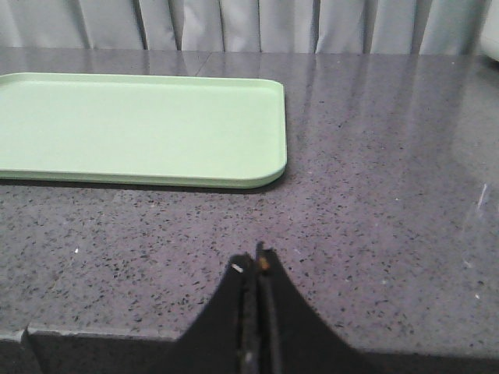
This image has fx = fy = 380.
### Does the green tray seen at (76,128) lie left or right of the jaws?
left

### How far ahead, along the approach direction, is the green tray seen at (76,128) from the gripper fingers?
27.8 cm

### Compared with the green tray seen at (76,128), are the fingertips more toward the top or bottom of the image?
bottom

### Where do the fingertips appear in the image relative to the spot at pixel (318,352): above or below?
above

